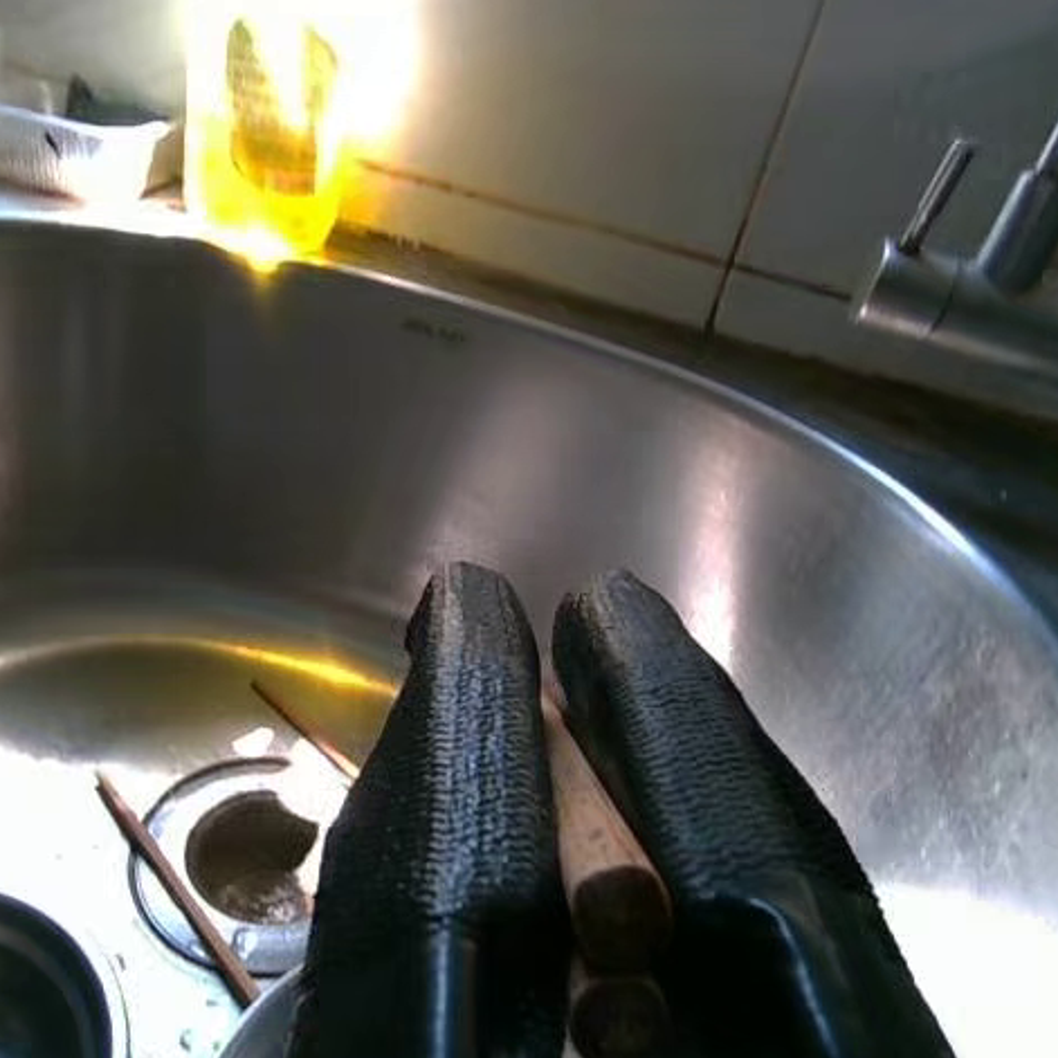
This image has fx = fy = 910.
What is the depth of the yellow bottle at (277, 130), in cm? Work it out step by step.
Physical size ≈ 7.0 cm
Opposite edges: (187, 130), (344, 130)
Size in pixels = 344 - 187 = 157 px
Depth = focal length * physical size / size in pixels = 910 * 7.0 / 157 = 40.6 cm
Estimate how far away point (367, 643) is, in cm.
47.7
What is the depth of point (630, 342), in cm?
41.2
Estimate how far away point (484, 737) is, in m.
0.067
